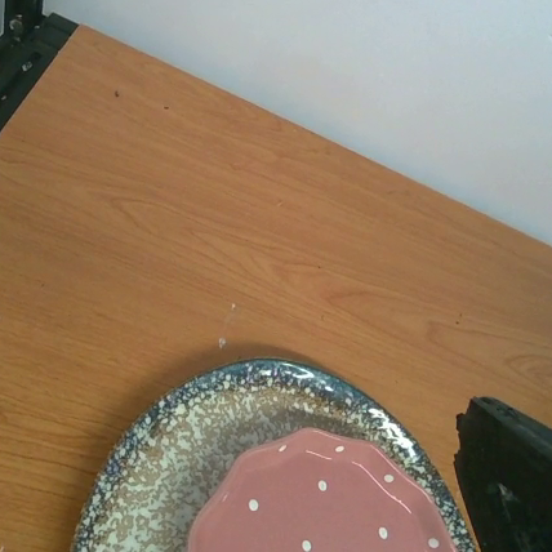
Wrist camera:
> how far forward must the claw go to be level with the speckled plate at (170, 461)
The gripper's remaining advance to be level with the speckled plate at (170, 461) is 15.7 cm.
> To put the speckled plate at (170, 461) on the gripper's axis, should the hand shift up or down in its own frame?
To aim directly at the speckled plate at (170, 461), the end effector must shift, in its own frame, down.
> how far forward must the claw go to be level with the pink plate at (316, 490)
The gripper's remaining advance to be level with the pink plate at (316, 490) is 15.9 cm.
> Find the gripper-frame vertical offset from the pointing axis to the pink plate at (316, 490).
For the arm to point straight at the pink plate at (316, 490), its up/down shift in the end effector's frame is 21.2 cm down.
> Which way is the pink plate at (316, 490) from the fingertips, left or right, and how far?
The left/right gap between the gripper fingers and the pink plate at (316, 490) measures 6.4 cm right.
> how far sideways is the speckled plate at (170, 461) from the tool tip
The lateral offset of the speckled plate at (170, 461) from the gripper fingertips is 3.0 cm left.
